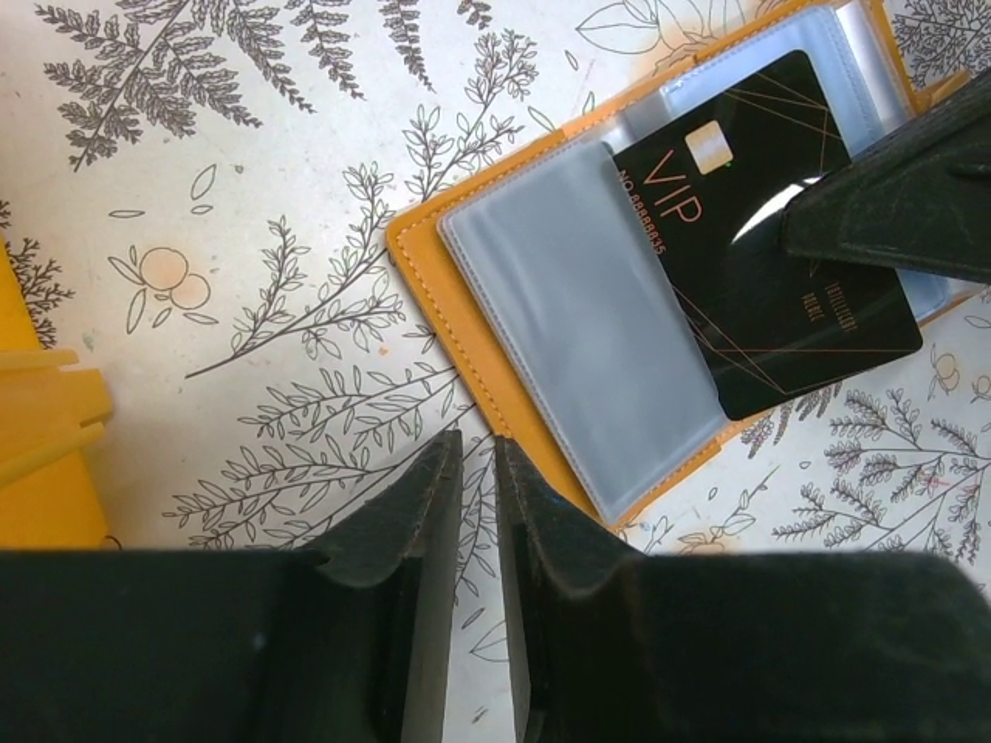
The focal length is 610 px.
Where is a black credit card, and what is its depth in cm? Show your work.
Position in the image: (785, 325)
Opposite edges: (708, 101), (822, 384)
Size in the image = sqrt((822 - 708)^2 + (384 - 101)^2) = 305 px
Real size: about 8.2 cm
Distance from the camera = focal length * real size / size in the image = 610 * 8.2 / 305 = 16.4 cm
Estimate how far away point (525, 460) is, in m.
0.123
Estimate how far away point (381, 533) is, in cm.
8.5
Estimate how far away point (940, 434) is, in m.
0.213
